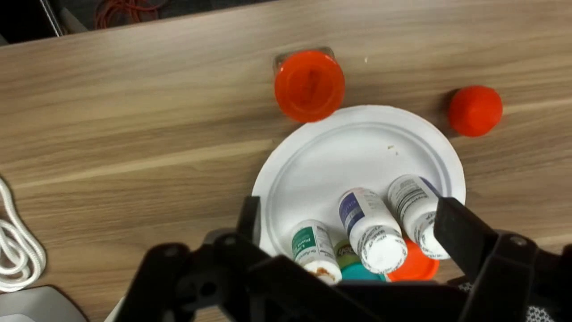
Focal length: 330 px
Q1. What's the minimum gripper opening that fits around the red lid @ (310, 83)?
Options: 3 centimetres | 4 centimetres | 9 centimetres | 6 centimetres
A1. 4 centimetres

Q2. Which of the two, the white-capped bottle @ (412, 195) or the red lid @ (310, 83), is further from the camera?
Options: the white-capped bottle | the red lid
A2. the white-capped bottle

